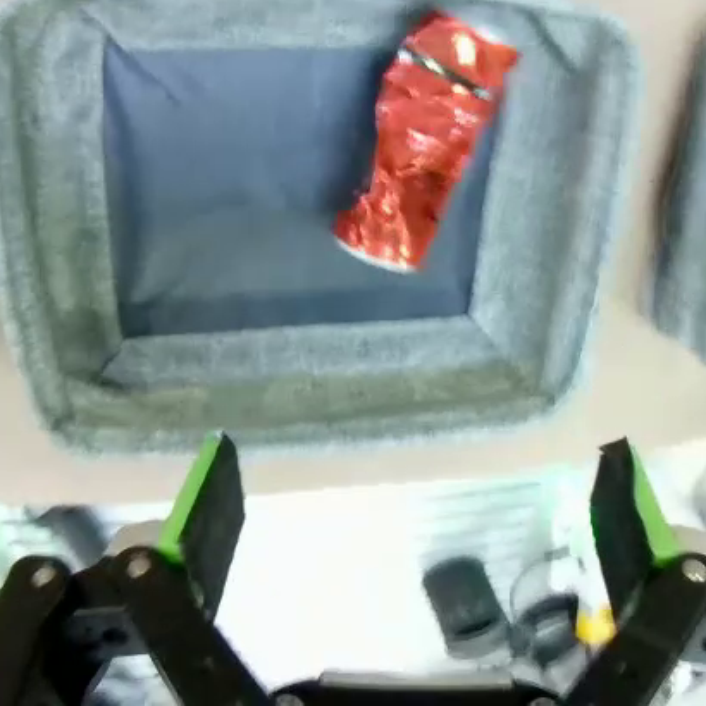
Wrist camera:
What is the true length of the red can, not its size in pixels? Measure in centimeters. 11.7 centimetres
Along the viewing direction, how far away is the red can? Measure in centimeters. 28.2 centimetres
